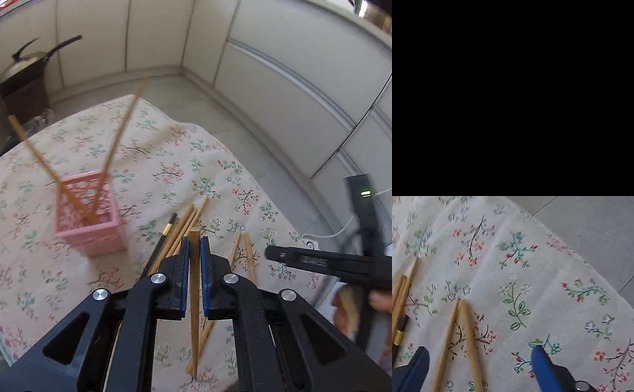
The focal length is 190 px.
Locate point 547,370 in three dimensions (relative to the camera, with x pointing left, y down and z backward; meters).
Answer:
(-0.019, 0.039, -0.091)

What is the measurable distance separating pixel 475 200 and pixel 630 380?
0.267m

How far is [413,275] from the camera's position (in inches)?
8.29

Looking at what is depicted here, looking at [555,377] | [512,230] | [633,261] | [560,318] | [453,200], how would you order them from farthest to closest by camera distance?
1. [633,261]
2. [453,200]
3. [512,230]
4. [560,318]
5. [555,377]

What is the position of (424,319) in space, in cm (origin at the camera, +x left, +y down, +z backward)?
(10.2, 2.9, -19.8)

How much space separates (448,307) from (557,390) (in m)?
0.152

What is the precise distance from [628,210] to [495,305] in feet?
1.677

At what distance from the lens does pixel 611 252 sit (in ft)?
1.406

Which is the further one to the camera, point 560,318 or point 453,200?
point 453,200

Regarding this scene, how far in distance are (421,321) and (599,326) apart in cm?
19.1

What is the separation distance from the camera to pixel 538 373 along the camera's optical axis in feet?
0.333

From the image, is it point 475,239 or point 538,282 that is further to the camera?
point 475,239

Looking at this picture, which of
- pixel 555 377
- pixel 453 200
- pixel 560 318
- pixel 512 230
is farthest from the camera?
pixel 453 200

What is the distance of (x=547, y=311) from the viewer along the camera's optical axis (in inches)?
6.82

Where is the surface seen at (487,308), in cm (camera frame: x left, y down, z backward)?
(2.6, 1.4, -18.6)

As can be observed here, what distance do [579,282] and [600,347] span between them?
0.064 m

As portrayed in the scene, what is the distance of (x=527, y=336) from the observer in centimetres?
17.4

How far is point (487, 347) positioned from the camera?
17.9 cm

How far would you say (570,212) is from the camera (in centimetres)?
46.7

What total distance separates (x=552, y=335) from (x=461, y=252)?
0.434 feet

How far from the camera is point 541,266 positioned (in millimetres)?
181

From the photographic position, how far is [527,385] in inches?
6.44

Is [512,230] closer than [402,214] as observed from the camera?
Yes
